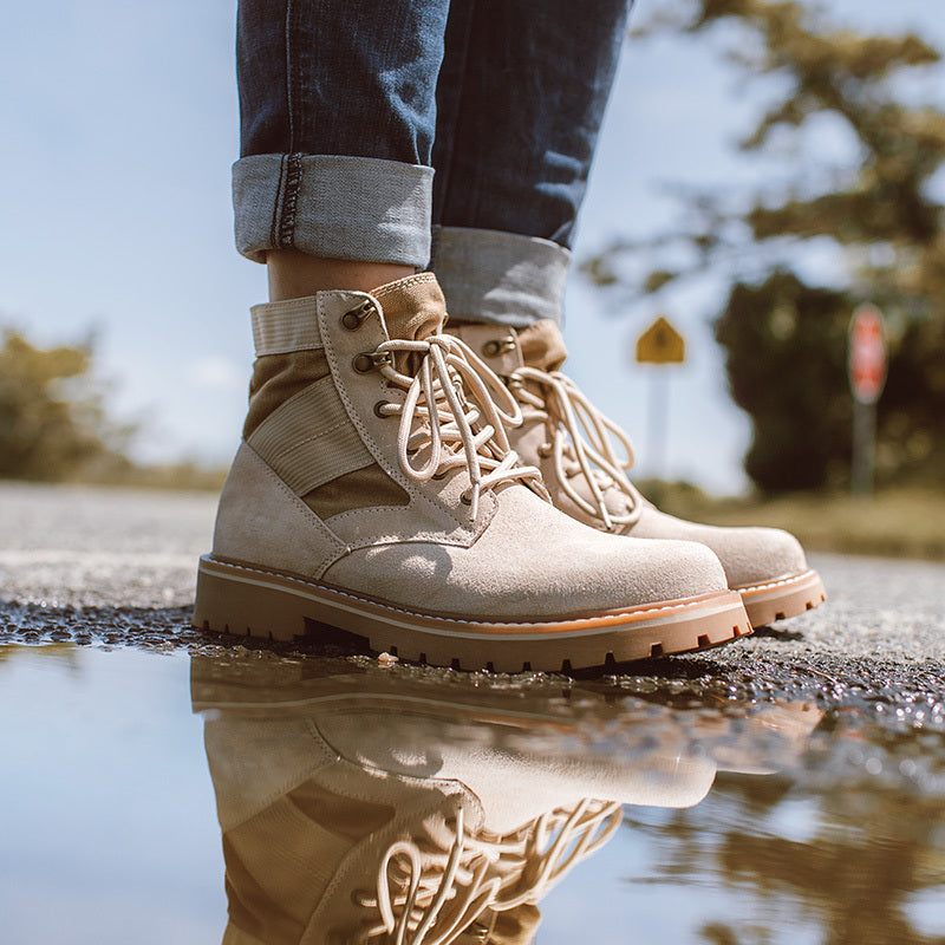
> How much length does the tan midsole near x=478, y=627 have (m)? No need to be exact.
0.28
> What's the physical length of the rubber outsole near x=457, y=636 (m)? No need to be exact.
0.29
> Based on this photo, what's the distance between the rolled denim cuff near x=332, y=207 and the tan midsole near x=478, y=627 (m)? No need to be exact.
0.25
